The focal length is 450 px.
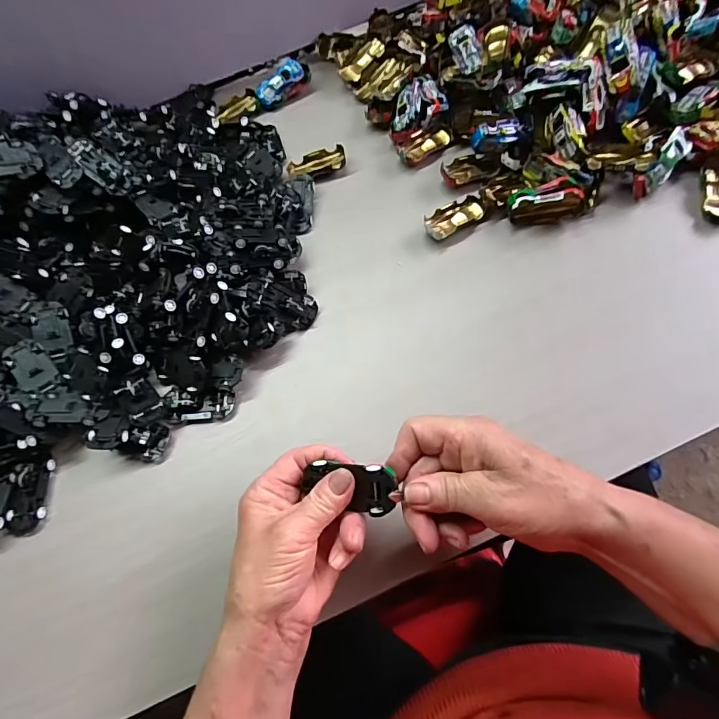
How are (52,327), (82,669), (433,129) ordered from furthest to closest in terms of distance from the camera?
(433,129)
(52,327)
(82,669)

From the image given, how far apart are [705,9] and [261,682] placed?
0.683 metres

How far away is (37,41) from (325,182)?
103.4 cm

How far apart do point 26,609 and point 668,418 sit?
0.519 m

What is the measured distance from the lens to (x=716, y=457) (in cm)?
98.3

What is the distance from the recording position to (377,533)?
0.329 metres

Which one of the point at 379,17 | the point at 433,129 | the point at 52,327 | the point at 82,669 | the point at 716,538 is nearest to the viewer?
the point at 716,538

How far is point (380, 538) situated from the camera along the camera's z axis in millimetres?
327

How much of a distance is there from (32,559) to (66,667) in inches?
3.39

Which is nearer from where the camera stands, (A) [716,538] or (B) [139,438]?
(A) [716,538]

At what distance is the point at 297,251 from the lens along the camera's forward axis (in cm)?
43.0

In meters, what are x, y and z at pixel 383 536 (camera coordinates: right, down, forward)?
(0.017, 0.129, 0.328)

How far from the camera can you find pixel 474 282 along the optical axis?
1.353 ft

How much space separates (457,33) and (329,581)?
20.92 inches

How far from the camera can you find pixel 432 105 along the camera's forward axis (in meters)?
0.472

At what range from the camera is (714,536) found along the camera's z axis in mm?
241

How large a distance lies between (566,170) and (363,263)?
20.4 centimetres

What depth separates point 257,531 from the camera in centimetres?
27.4

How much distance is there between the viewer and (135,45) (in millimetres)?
1110

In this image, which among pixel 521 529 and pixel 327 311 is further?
pixel 327 311

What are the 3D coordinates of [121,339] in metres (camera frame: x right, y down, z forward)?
(-0.202, -0.017, 0.382)

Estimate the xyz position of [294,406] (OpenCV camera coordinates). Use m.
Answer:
(-0.056, 0.040, 0.383)

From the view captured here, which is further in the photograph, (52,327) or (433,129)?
(433,129)
